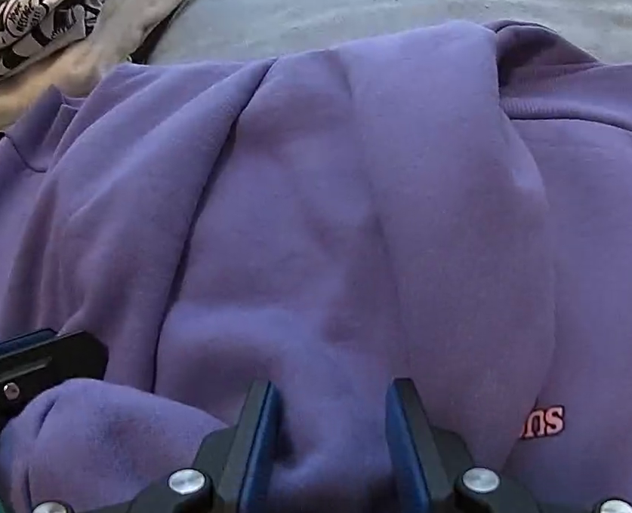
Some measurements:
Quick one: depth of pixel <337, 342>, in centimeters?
I'd estimate 13.1 centimeters.
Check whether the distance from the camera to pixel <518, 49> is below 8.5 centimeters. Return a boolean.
false
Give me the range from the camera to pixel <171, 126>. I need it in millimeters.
Close to 194 millimeters.
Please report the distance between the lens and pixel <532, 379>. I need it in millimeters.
The camera is 108 millimeters from pixel <532, 379>.
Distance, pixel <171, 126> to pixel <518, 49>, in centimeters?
That's roughly 16.9 centimeters.
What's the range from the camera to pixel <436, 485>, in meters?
Roughly 0.075 meters from the viewpoint.
